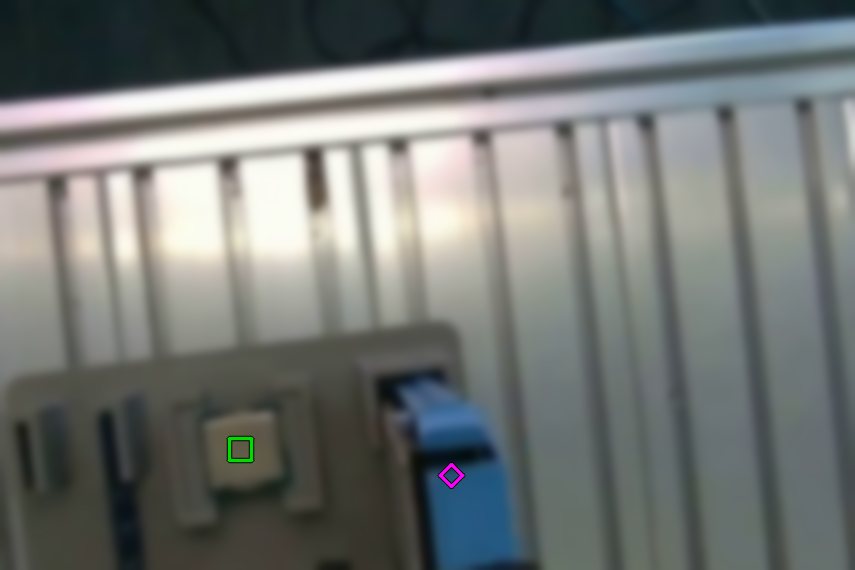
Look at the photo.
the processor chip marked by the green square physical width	3 cm
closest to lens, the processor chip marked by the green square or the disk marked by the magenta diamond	The disk
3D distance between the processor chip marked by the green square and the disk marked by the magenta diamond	16 cm
